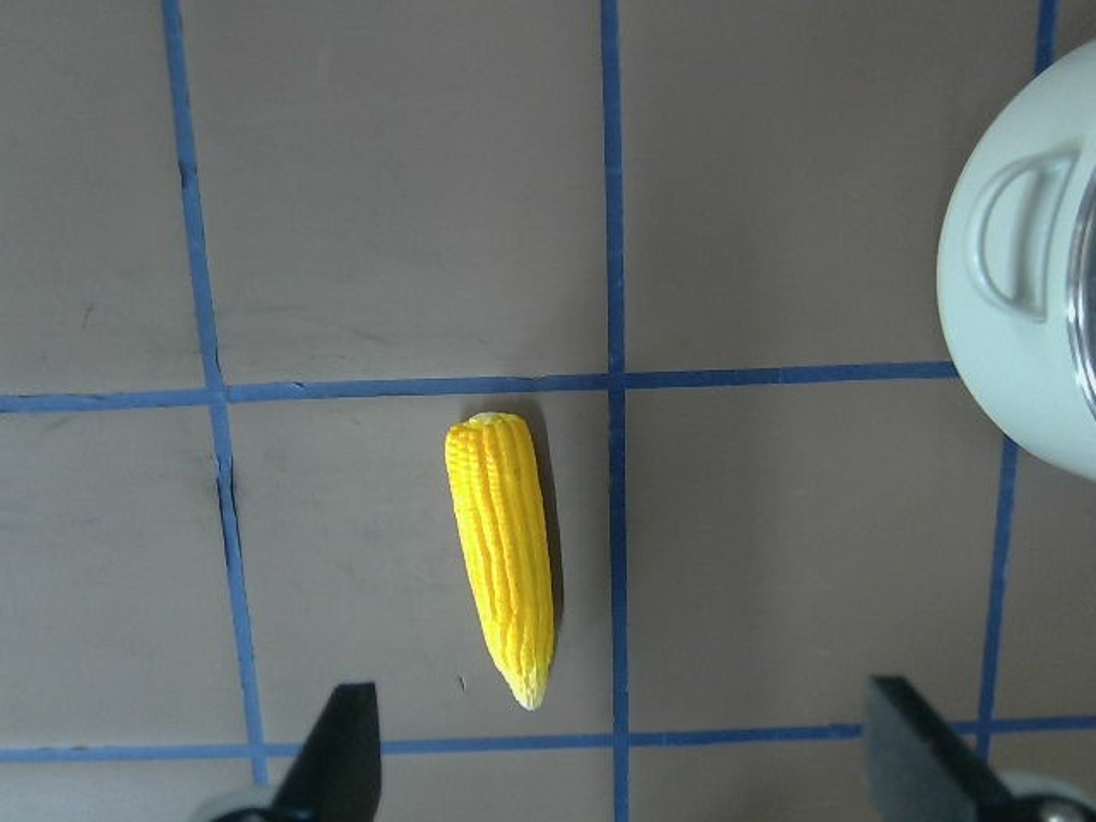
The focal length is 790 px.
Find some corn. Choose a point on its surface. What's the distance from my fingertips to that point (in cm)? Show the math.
Where the fingertips would meet: at (613, 698), depth: about 16.0 cm
Corn: at (488, 449), depth: about 43.4 cm
Forward = object depth - fingertip depth = 43.4 - 16.0 = 27.4 cm
Right of the fingertips: about -4.8 cm
Down from the fingertips: about -3.7 cm
Straight-line distance = sqrt(forward^2 + right^2 + down^2) = sqrt(27.4^2 + (-4.8)^2 + (-3.7)^2) = 28.1 cm
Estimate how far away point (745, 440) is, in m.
0.479
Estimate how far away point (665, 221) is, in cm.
45.2
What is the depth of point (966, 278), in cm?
40.1
